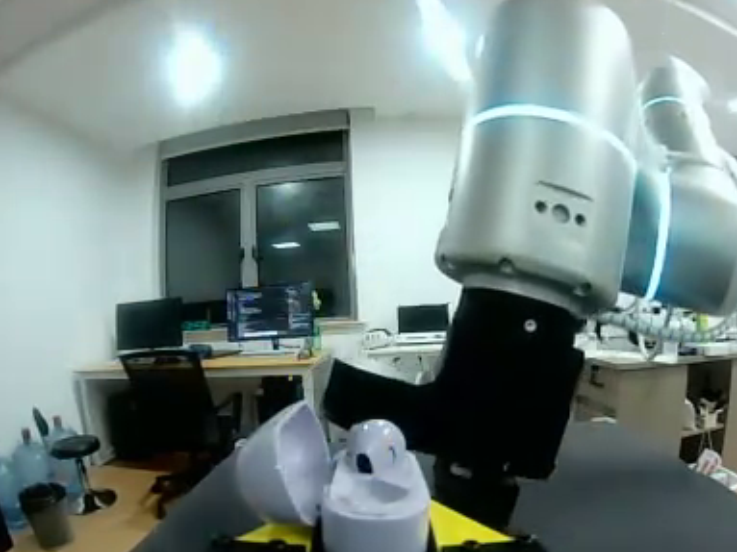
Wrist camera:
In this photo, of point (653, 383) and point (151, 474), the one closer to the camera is point (653, 383).
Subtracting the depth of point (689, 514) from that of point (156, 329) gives 7 feet.
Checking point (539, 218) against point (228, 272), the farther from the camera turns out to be point (228, 272).
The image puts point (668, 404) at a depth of 4 feet.
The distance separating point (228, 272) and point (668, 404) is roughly 10 feet.
